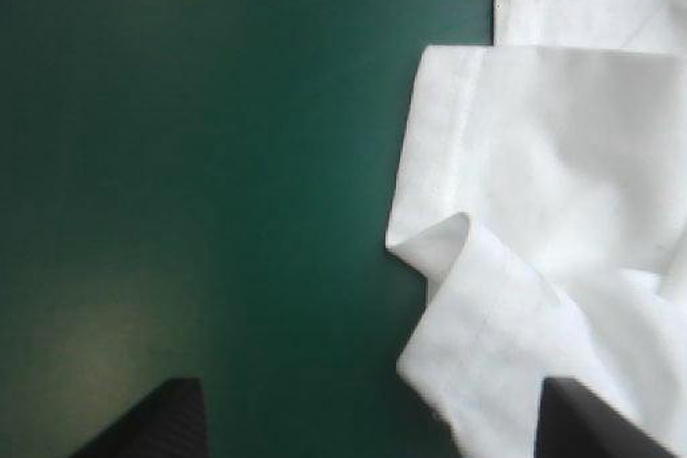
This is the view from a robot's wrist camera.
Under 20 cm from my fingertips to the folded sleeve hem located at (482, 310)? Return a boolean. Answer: true
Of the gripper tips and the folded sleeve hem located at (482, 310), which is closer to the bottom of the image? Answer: the gripper tips
